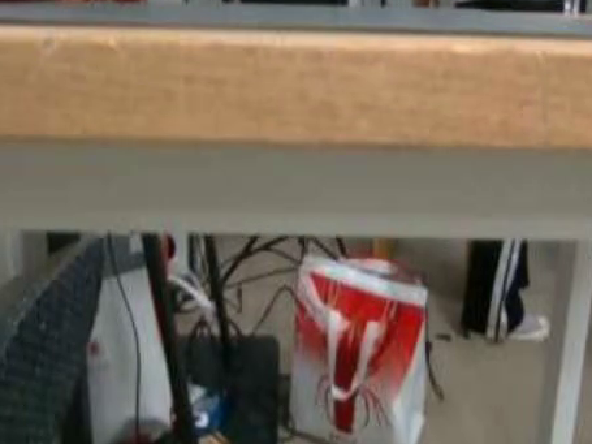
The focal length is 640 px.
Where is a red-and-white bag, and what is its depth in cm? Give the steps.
Location: (358, 362)
Opposite edges: (293, 357), (425, 365)
Span in pixels = sqrt((425 - 293)^2 + (365 - 357)^2) = 132 px
Physical span ≈ 29.2 cm
Depth = focal length * physical span / span in pixels = 640 * 29.2 / 132 = 141.6 cm
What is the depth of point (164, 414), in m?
1.198
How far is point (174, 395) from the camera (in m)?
1.060
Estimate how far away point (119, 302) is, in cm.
114.2
